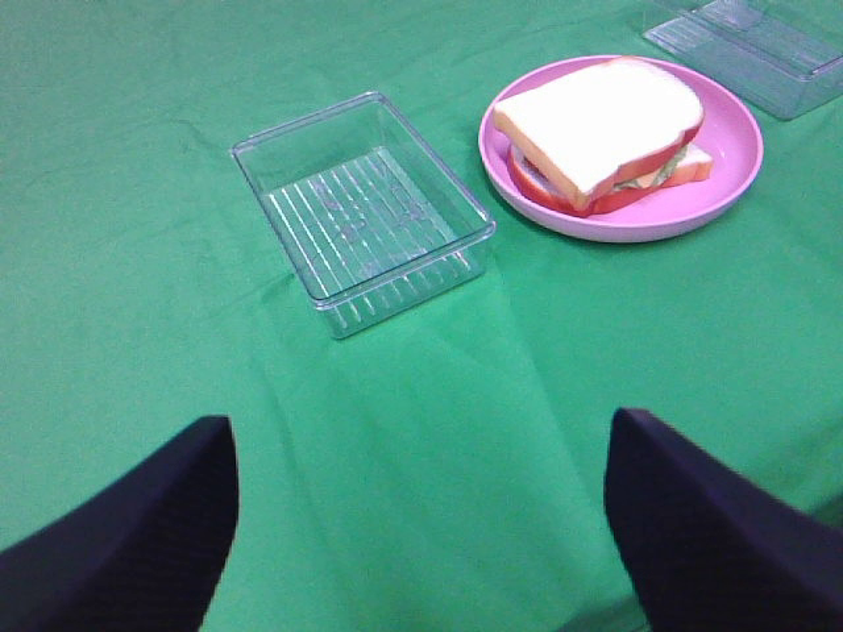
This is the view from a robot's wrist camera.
Question: Could you tell me the width of the bread slice @ x=601, y=125 (cm)? Leave out the unit.
Answer: 13.5

Question: Using depth, how far is the bread slice @ x=601, y=125 from the plate @ x=675, y=211 (cm)? Leave out the unit.
Answer: 8.4

